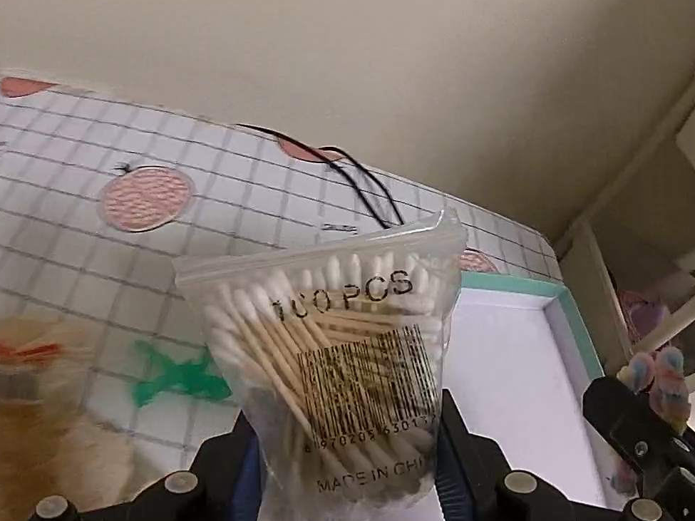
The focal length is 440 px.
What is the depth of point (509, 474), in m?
0.078
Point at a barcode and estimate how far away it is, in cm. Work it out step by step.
Pixel: (368, 385)
Opposite edges: (306, 404), (432, 372)
Apparent span = sqrt((432 - 306)**2 + (404 - 372)**2) = 130 px
Real span ~ 3.3 cm
Depth = focal length * real span / apparent span = 440 * 3.3 / 130 = 11.2 cm
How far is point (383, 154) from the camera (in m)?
0.458
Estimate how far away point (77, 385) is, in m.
0.191
